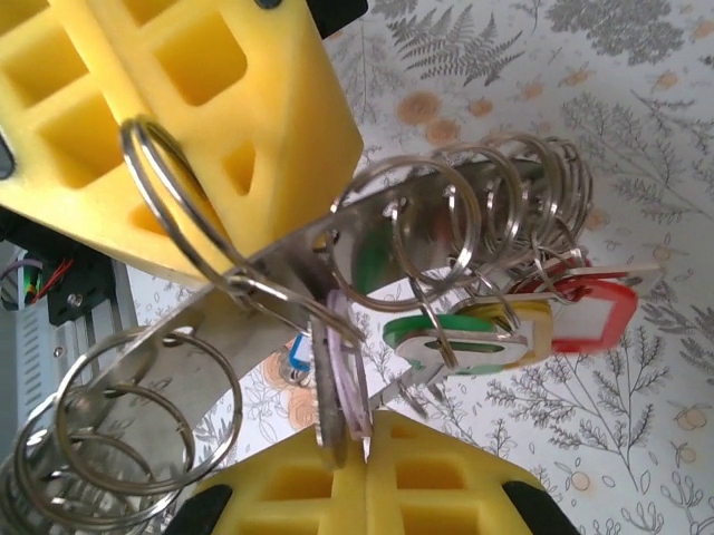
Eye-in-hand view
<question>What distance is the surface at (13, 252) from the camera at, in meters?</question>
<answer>0.514 meters</answer>
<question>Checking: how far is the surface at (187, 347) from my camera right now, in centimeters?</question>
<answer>7.3 centimeters</answer>
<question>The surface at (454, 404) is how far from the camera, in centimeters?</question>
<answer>27.4 centimeters</answer>
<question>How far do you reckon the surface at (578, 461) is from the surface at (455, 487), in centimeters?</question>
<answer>21.0 centimeters</answer>
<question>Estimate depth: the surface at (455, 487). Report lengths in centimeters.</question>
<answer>7.2 centimeters</answer>
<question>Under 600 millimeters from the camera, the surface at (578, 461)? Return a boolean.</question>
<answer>true</answer>
